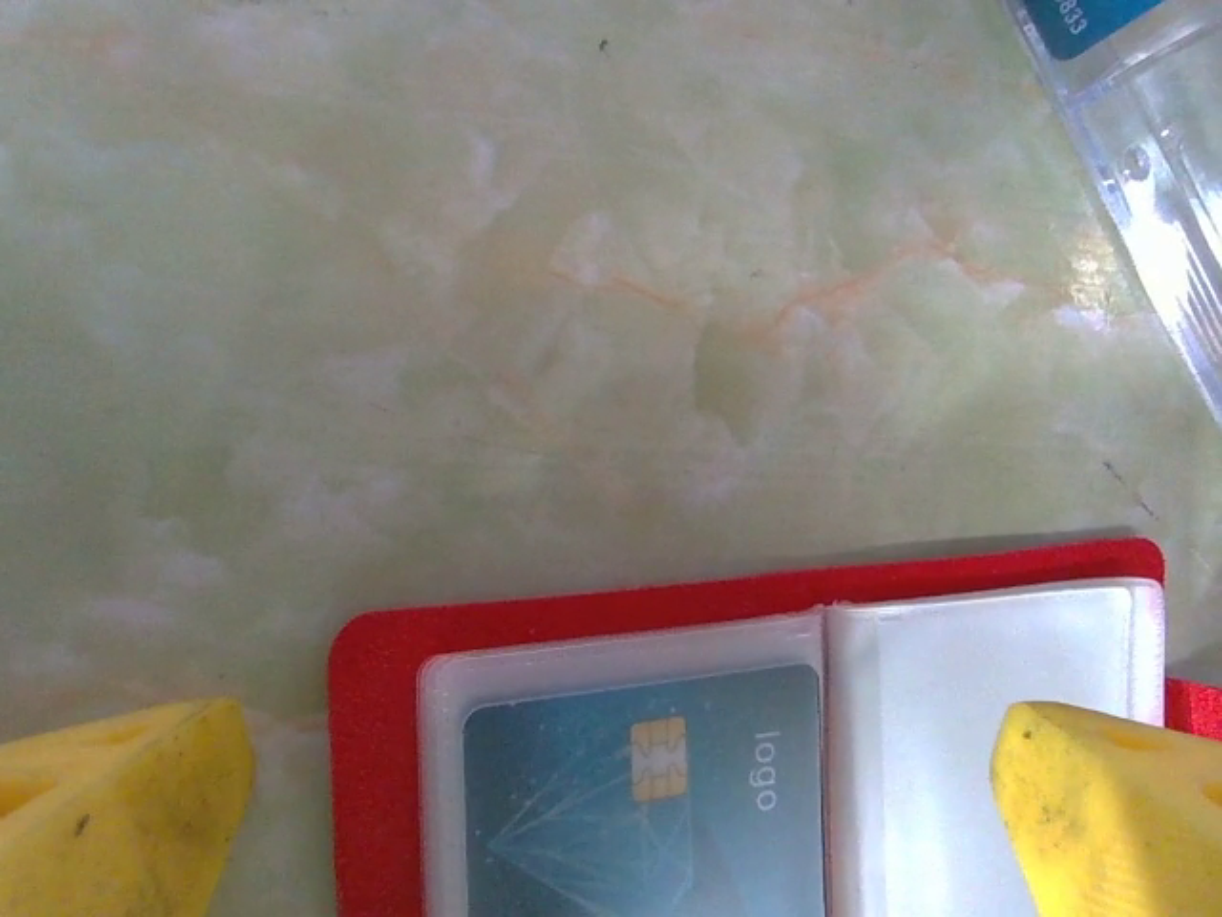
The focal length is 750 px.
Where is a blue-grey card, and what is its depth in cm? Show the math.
Position in the image: (646, 801)
Edge pixels: (466, 798), (820, 790)
Size in pixels = sqrt((820 - 466)^2 + (798 - 790)^2) = 354 px
Actual size ≈ 5.3 cm
Depth = focal length * actual size / size in pixels = 750 * 5.3 / 354 = 11.2 cm
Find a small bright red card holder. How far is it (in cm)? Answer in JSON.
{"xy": [384, 650], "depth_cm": 10.1}
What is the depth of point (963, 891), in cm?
12.4
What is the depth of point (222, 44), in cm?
9.9
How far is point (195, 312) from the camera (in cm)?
9.7
